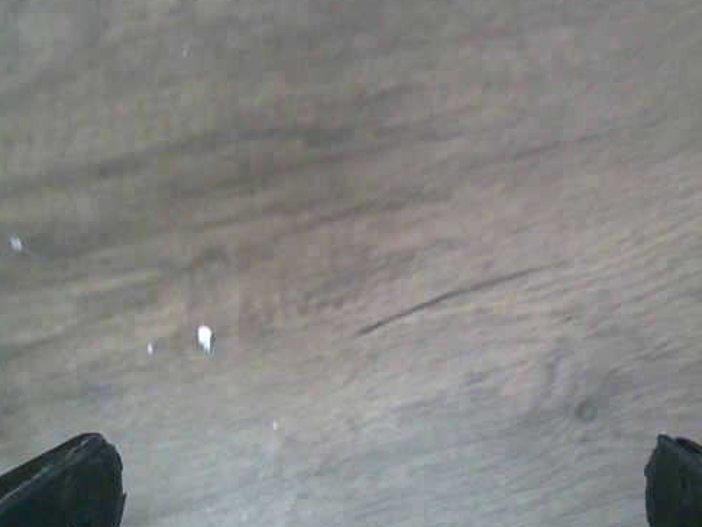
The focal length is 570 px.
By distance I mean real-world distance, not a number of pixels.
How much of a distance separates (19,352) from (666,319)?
0.23 meters

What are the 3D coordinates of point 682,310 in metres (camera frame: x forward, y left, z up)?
(0.215, -0.130, -0.018)

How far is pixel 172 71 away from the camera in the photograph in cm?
19.2

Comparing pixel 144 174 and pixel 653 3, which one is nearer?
pixel 144 174

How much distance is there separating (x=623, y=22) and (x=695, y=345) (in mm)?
129

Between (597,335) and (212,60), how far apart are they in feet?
0.56

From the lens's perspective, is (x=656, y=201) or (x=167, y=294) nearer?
(x=167, y=294)

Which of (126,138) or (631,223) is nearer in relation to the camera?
(126,138)

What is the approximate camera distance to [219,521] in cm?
19.1

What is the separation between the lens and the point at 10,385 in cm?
18.4

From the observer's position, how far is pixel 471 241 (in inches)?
8.04

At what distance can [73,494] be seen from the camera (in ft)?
0.27

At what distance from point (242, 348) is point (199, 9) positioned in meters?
0.12

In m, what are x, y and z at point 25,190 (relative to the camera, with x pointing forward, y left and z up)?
(0.186, 0.105, 0.024)

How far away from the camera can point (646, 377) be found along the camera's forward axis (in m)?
0.21

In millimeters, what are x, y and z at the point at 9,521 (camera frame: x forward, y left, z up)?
(69, 41, -31)

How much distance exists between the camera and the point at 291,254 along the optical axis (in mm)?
196

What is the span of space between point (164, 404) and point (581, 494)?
155 mm

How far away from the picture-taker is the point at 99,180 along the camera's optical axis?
18.9 cm

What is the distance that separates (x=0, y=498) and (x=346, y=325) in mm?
134

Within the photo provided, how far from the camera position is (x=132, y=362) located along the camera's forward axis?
0.19m
